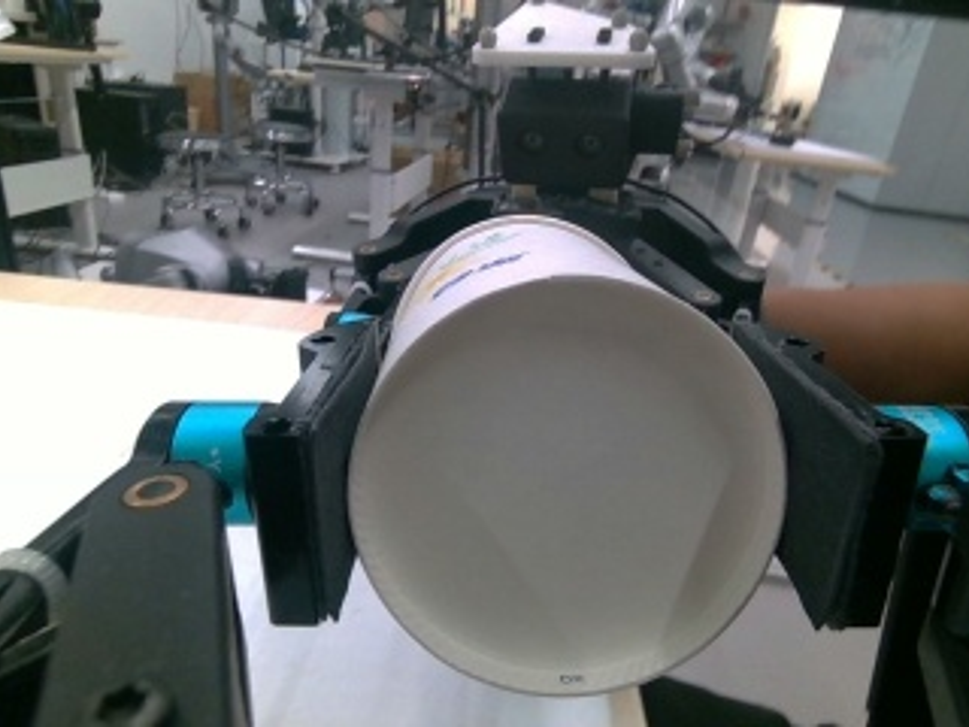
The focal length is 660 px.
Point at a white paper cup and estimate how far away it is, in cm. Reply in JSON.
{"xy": [567, 455], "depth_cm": 8.3}
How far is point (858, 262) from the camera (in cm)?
369.0
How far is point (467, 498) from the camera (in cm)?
8.3
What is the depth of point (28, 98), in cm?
233.5
